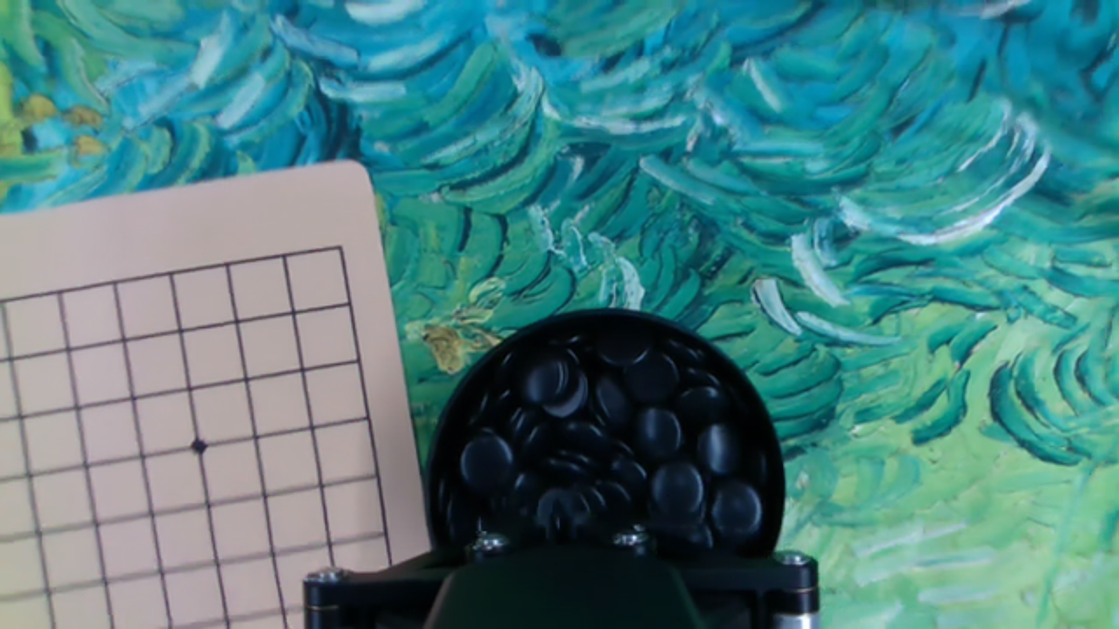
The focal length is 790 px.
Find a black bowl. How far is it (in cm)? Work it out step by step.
Location: (607, 427)
Endpoints: (439, 424), (775, 436)
Size in pixels = sqrt((775 - 439)^2 + (436 - 424)^2) = 336 px
Real size: about 12.3 cm
Depth = focal length * real size / size in pixels = 790 * 12.3 / 336 = 28.9 cm
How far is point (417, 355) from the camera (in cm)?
32.8
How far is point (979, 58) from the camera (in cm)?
34.0
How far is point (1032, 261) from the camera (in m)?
0.340
